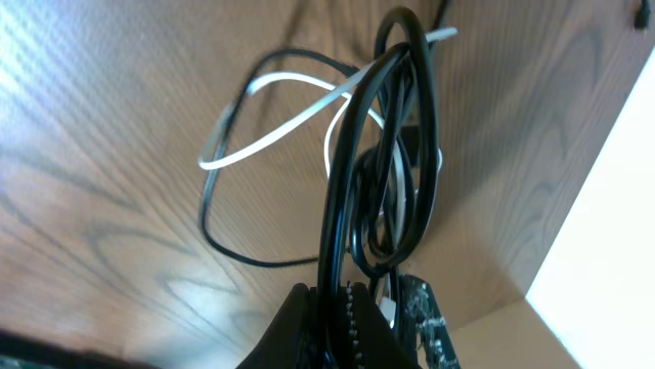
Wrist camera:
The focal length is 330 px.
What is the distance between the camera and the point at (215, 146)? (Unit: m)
0.261

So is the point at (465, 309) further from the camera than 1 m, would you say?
No

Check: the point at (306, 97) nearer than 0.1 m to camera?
No

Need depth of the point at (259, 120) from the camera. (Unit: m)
0.258

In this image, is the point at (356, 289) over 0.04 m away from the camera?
Yes

